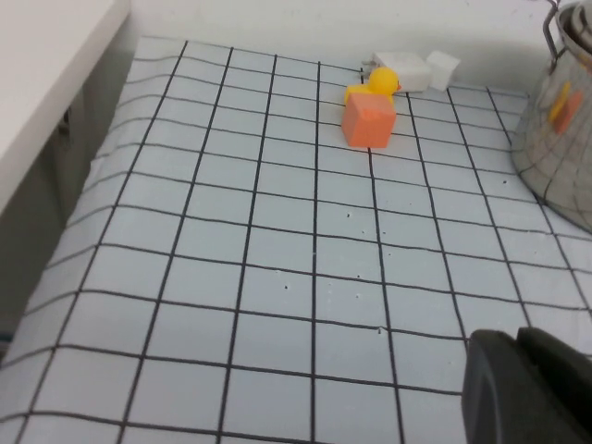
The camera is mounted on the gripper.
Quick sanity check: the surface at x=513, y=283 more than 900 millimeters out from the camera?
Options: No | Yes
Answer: No
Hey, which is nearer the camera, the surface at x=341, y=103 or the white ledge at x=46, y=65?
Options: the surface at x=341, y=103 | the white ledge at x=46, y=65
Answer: the white ledge at x=46, y=65
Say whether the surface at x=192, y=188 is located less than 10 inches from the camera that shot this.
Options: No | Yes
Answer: No
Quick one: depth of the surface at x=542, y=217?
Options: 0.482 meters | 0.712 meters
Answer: 0.482 meters
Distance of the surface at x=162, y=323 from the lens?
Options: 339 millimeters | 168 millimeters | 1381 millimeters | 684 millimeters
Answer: 339 millimeters
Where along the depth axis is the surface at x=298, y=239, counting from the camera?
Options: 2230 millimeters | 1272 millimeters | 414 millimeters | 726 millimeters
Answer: 414 millimeters
